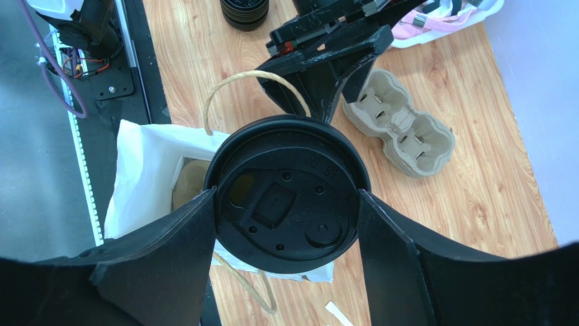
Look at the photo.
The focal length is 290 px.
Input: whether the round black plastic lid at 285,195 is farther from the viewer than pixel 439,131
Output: No
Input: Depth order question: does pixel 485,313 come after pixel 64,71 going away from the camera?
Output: No
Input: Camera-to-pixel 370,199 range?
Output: About 12.4 centimeters
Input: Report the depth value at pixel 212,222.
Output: About 13.7 centimeters
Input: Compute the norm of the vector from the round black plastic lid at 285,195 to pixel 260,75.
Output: About 11.3 centimeters
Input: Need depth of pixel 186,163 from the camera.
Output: About 49.5 centimeters
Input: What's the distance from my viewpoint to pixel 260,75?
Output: About 21.9 centimeters
